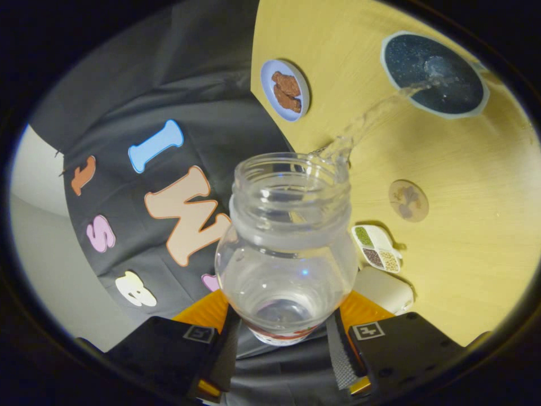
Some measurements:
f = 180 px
Give me the depth of the spot at <202, 250>. Report lengths in cm. No need to be exact.
Answer:
69 cm
In this picture, how far from the camera is the spot at <420, 229>, in cm? No need to be exact.
Answer:
27 cm
Does the spot at <404, 246> lie beyond 20 cm of the camera? Reply YES or NO.
Answer:
YES
Estimate how far from the lens the spot at <376, 232> is. Report lengths in cm. No need to be exact.
Answer:
38 cm
